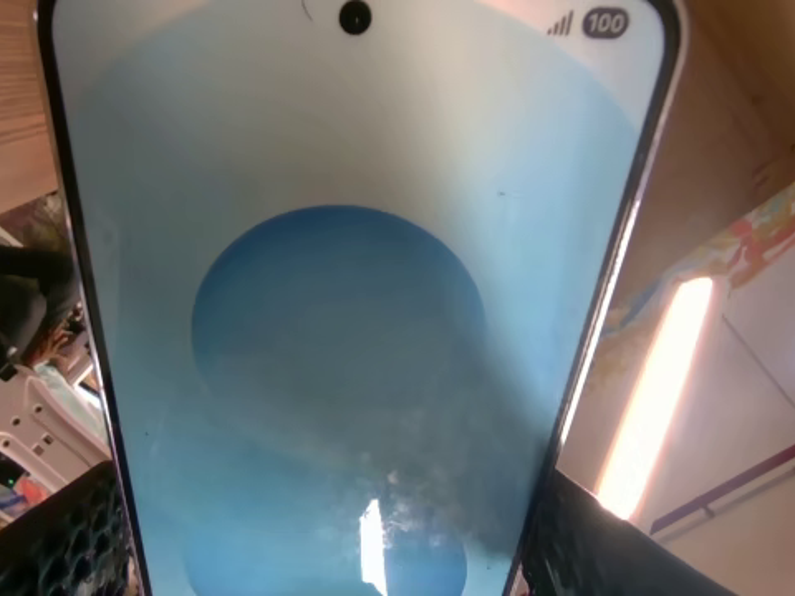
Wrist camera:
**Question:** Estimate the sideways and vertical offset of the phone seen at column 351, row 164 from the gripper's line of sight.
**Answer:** 0.4 centimetres right, then 5.8 centimetres up

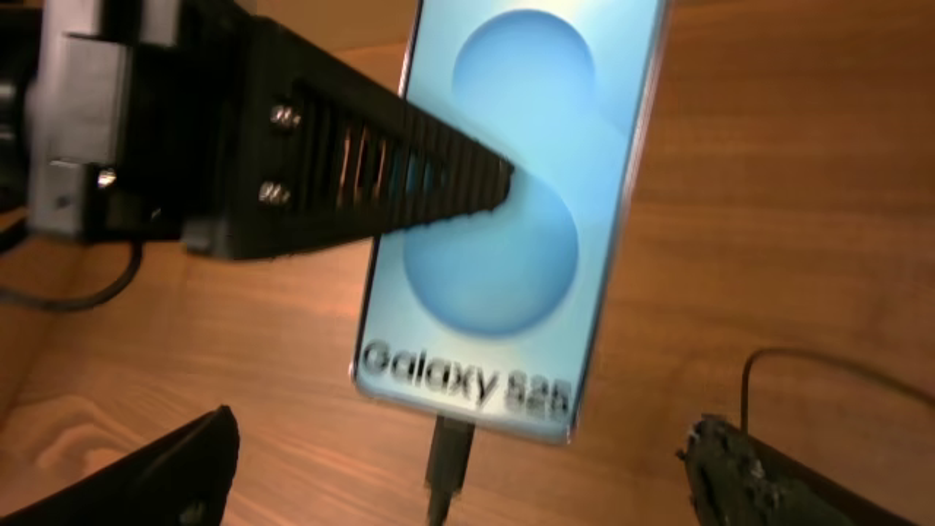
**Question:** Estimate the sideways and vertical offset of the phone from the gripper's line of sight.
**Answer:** 1.9 centimetres right, then 6.5 centimetres up

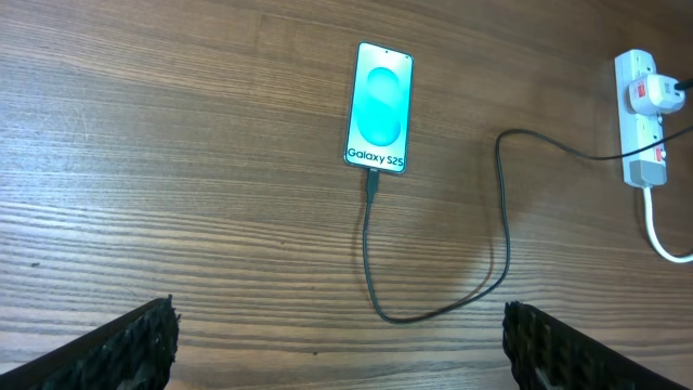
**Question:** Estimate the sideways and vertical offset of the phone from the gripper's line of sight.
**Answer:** 3.9 centimetres right, then 0.2 centimetres up

